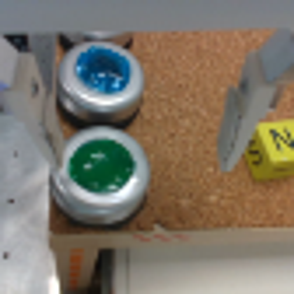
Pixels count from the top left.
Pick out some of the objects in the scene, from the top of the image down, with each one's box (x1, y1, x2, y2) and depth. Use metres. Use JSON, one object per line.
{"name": "silver button with blue top", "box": [60, 42, 144, 122], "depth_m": 0.275}
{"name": "yellow letter cube", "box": [245, 119, 294, 178], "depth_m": 0.283}
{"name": "silver button with green top", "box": [52, 126, 150, 224], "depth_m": 0.241}

